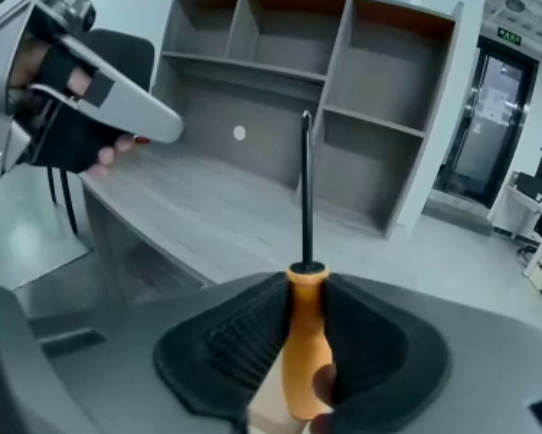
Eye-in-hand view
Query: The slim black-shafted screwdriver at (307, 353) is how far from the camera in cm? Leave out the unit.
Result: 11.8
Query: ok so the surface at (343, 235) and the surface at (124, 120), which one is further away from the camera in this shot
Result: surface at (343, 235)
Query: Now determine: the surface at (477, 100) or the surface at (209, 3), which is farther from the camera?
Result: surface at (477, 100)
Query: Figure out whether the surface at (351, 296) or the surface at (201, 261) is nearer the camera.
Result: surface at (351, 296)
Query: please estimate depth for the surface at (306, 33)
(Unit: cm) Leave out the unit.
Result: 48.3
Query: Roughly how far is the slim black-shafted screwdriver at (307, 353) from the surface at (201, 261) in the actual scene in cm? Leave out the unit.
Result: 27.5
